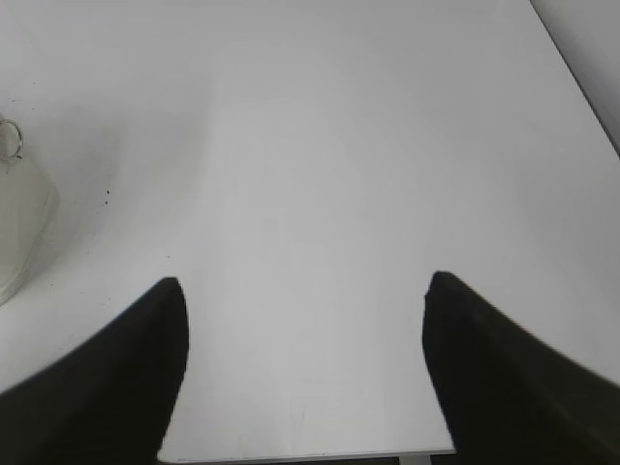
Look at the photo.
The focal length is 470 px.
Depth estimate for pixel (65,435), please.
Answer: The depth is 6.3 cm.
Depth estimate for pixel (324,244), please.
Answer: The depth is 37.3 cm.
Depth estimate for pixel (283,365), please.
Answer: The depth is 32.2 cm.
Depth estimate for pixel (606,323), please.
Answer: The depth is 32.4 cm.
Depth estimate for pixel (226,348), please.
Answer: The depth is 33.2 cm.
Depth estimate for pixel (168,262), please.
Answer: The depth is 37.4 cm.
